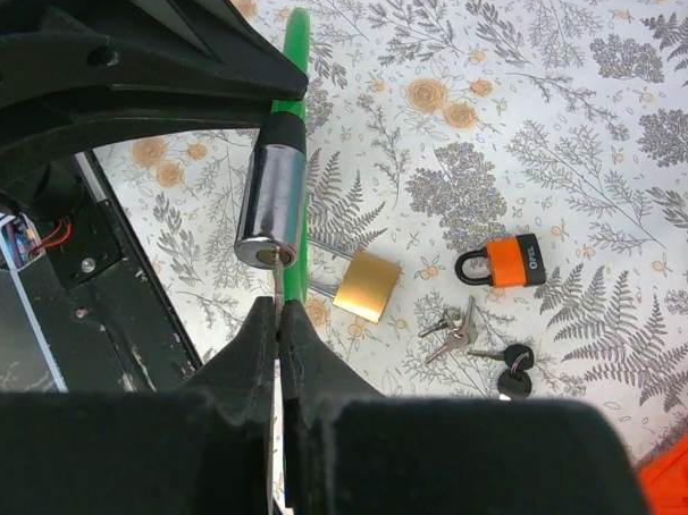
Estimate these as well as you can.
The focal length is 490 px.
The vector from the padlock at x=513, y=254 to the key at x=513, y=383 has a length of 11 centimetres.
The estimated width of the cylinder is 2 centimetres.
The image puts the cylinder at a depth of 16 centimetres.
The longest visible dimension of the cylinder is 4 centimetres.
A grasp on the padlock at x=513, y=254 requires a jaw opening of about 4 centimetres.
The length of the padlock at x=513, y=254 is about 7 centimetres.
